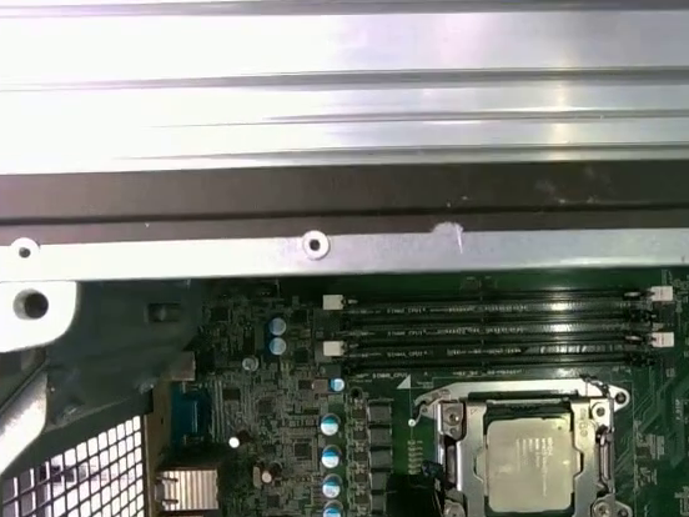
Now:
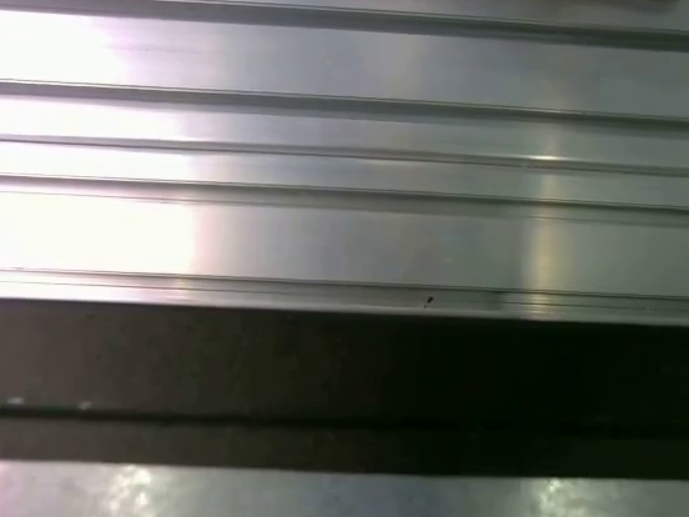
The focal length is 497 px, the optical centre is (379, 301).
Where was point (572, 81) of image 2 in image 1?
[641, 42]
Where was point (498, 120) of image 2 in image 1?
[582, 79]
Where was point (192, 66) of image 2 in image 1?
[330, 52]
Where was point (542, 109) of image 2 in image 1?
[618, 67]
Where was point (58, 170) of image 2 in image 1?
[230, 146]
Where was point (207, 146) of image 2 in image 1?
[348, 118]
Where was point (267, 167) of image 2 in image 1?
[398, 132]
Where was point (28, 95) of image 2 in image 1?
[200, 86]
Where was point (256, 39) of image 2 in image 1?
[380, 26]
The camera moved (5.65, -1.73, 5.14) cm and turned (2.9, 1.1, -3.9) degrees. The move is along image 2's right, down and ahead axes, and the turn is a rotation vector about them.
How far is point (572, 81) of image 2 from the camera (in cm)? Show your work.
In image 1: (641, 42)
Lens distortion: small
Corrected for the turn = (641, 42) rotated by (-2.9, -1.1, 3.9) degrees = (639, 93)
Disparity in x = 639 - 572 = 67 px
Pixels from centre = 639 - 379 = 260 px
Depth = (focal length × move right - pixels from centre × move ahead) / disparity = (497 × 5.65 - 260 × 5.14) / 67 = (2808.05 - 1336.4) / 67 = 1471.65 / 67 = 22.0 cm
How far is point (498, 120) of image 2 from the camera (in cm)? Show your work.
In image 1: (582, 79)
Lens distortion: small
Corrected for the turn = (582, 79) rotated by (-2.9, -1.1, 3.9) degrees = (580, 124)
Disparity in x = 580 - 498 = 82 px
Pixels from centre = 580 - 379 = 201 px
Depth = (focal length × move right - pixels from centre × move ahead) / disparity = (497 × 5.65 - 201 × 5.14) / 82 = (2808.05 - 1033.14) / 82 = 1774.91 / 82 = 21.6 cm
